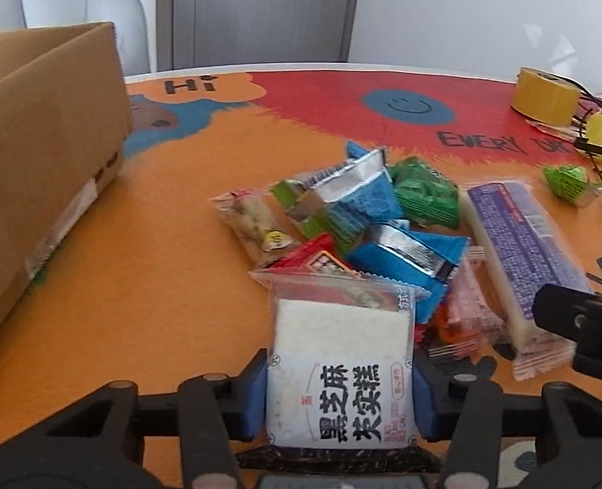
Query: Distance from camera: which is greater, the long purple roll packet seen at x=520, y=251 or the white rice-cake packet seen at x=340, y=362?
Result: Between the long purple roll packet seen at x=520, y=251 and the white rice-cake packet seen at x=340, y=362, the object deeper in the scene is the long purple roll packet.
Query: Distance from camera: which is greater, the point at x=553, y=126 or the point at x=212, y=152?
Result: Between the point at x=553, y=126 and the point at x=212, y=152, the object deeper in the scene is the point at x=553, y=126.
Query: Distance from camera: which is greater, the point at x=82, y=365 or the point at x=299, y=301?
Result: Between the point at x=82, y=365 and the point at x=299, y=301, the object deeper in the scene is the point at x=82, y=365.
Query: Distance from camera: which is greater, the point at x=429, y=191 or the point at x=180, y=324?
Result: Between the point at x=429, y=191 and the point at x=180, y=324, the object deeper in the scene is the point at x=429, y=191.
